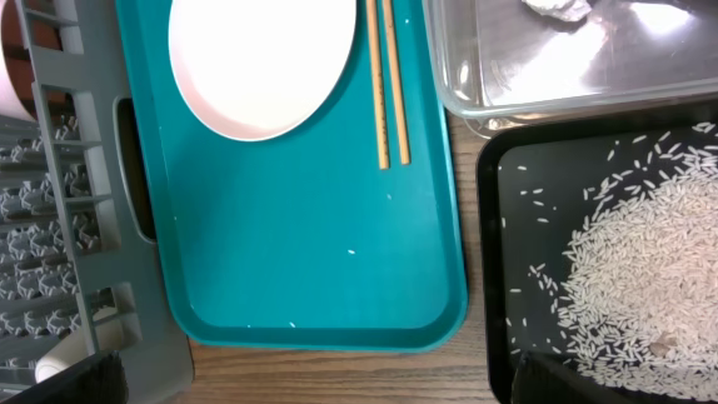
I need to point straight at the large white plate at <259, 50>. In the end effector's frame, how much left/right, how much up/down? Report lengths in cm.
5.3 cm to the left, then 6.2 cm up.
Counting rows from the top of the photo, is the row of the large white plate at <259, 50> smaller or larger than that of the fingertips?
Smaller.
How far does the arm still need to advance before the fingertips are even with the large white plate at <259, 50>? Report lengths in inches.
12.3 in.
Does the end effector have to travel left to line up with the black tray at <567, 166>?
No.
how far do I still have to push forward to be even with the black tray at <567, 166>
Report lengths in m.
0.184 m.
